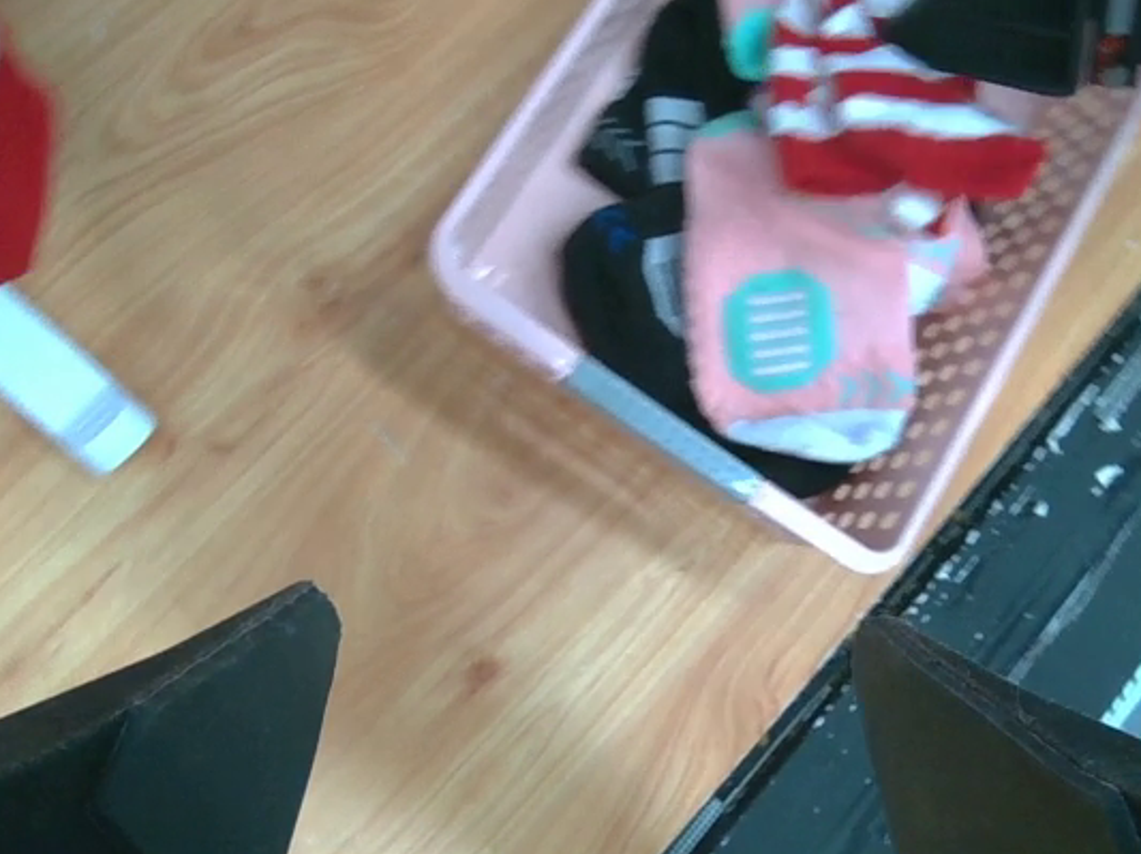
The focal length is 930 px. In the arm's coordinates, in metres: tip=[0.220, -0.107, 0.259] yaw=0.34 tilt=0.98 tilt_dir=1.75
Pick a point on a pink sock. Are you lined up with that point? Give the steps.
Pink sock: pixel (810, 281)
Going straight down, the gripper lands at: (462, 596)
Offset right in the picture ≈ 0.134 m
Offset up in the picture ≈ 0.131 m
Picture right, in the arm's axes = (cos(yaw), sin(yaw)) = (cos(0.34), sin(0.34)) = (0.943, 0.333)
Picture up, in the arm's axes = (-sin(yaw), cos(yaw)) = (-0.333, 0.943)
Move = offset right * picture right + offset up * picture up = 0.134 * (0.943, 0.333) + 0.131 * (-0.333, 0.943) = (0.083, 0.168) m
New position = tip + move = (0.220, -0.107) + (0.083, 0.168) = (0.303, 0.061) m
Length of the move = sqrt(0.083^2 + 0.168^2) = 0.187 m
Lined up (within 0.02 m)? 0.187 >= 0.02, so no
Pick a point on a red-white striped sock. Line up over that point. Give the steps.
Red-white striped sock: pixel (878, 123)
Going straight down, the gripper lands at: (462, 596)
Offset right in the picture ≈ 0.142 m
Offset up in the picture ≈ 0.179 m
Picture right, in the arm's axes = (cos(yaw), sin(yaw)) = (cos(0.34), sin(0.34)) = (0.943, 0.333)
Picture up, in the arm's axes = (-sin(yaw), cos(yaw)) = (-0.333, 0.943)
Move = offset right * picture right + offset up * picture up = 0.142 * (0.943, 0.333) + 0.179 * (-0.333, 0.943) = (0.074, 0.216) m
New position = tip + move = (0.220, -0.107) + (0.074, 0.216) = (0.294, 0.109) m
Length of the move = sqrt(0.074^2 + 0.216^2) = 0.228 m
Lined up already (within 0.02 m)? 0.228 >= 0.02, so no
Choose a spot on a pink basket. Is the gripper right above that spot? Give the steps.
Pink basket: pixel (519, 223)
Going straight down, the gripper lands at: (462, 596)
Offset right in the picture ≈ 0.020 m
Offset up in the picture ≈ 0.161 m
Picture right, in the arm's axes = (cos(yaw), sin(yaw)) = (cos(0.34), sin(0.34)) = (0.943, 0.333)
Picture up, in the arm's axes = (-sin(yaw), cos(yaw)) = (-0.333, 0.943)
Move = offset right * picture right + offset up * picture up = 0.020 * (0.943, 0.333) + 0.161 * (-0.333, 0.943) = (-0.035, 0.158) m
New position = tip + move = (0.220, -0.107) + (-0.035, 0.158) = (0.185, 0.051) m
Length of the move = sqrt((-0.035)^2 + 0.158^2) = 0.162 m
Lined up (within 0.02 m)? 0.162 >= 0.02, so no
